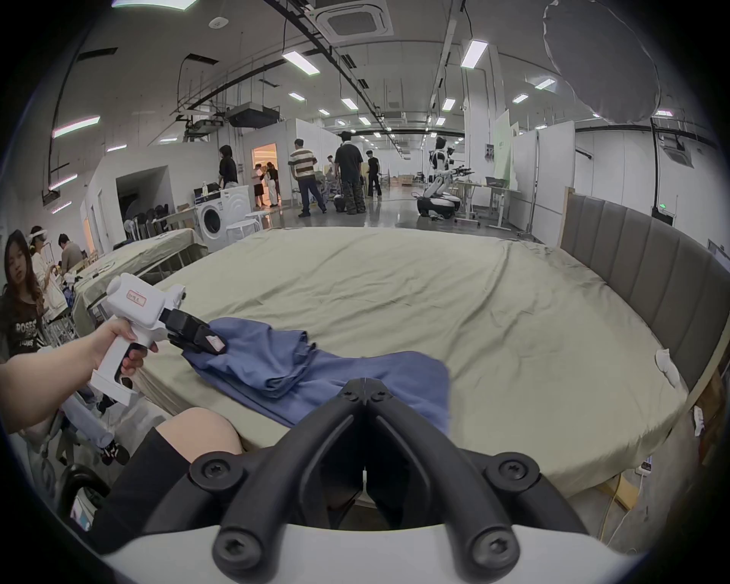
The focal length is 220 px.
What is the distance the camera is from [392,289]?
559 millimetres

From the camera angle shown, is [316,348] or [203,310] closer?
[316,348]

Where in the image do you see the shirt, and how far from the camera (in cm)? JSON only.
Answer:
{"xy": [276, 364], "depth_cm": 29.9}

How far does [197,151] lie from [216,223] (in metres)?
5.95

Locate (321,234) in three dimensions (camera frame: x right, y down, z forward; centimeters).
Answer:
(-23.1, -31.2, 112.0)

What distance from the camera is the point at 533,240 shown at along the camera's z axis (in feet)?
8.78

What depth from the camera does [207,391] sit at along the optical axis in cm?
27.4

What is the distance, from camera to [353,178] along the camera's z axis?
3933 millimetres

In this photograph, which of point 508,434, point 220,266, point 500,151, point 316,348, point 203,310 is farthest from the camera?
point 500,151

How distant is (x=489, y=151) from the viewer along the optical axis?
4.42 meters

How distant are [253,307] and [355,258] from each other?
0.40m

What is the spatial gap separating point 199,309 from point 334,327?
409mm

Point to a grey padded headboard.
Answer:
(651, 257)

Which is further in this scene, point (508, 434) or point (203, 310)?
point (203, 310)

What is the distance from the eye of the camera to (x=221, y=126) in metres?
5.00

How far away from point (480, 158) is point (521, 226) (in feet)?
9.62

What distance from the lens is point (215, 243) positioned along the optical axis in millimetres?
2530

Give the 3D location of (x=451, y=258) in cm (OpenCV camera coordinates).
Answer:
(32.4, -12.7, 76.0)

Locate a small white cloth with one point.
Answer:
[665,365]

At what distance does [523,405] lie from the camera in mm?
242
